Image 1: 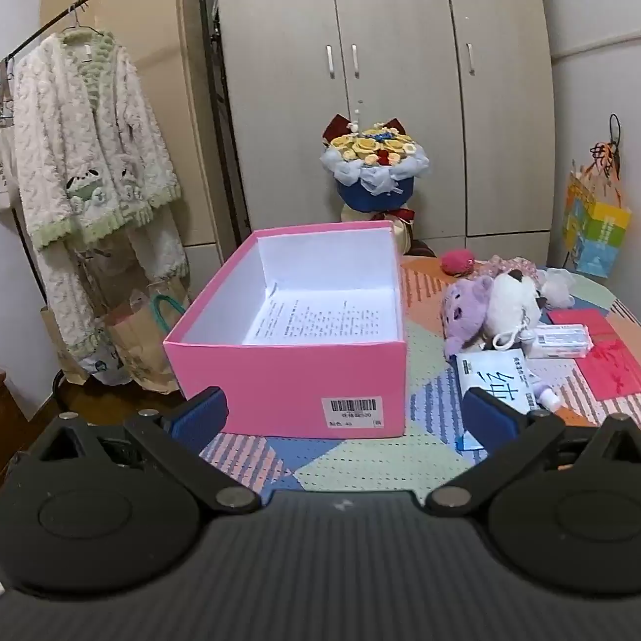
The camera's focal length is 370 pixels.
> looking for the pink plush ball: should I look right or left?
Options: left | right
right
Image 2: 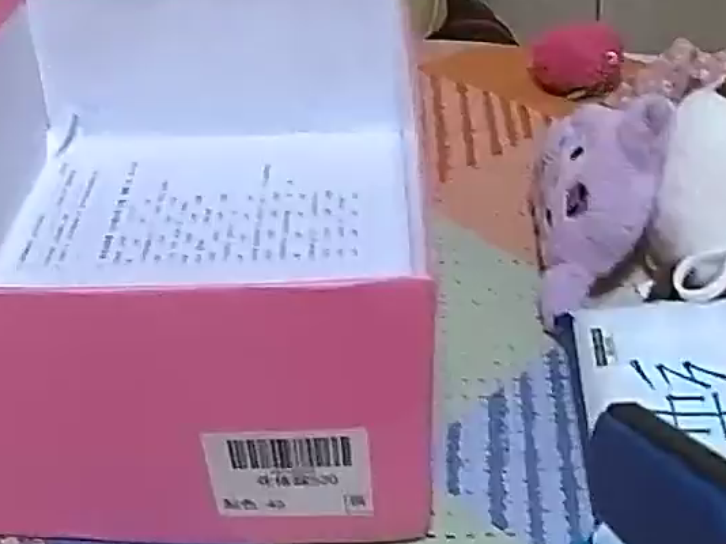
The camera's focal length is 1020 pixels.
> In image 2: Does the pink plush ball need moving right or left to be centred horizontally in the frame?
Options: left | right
left
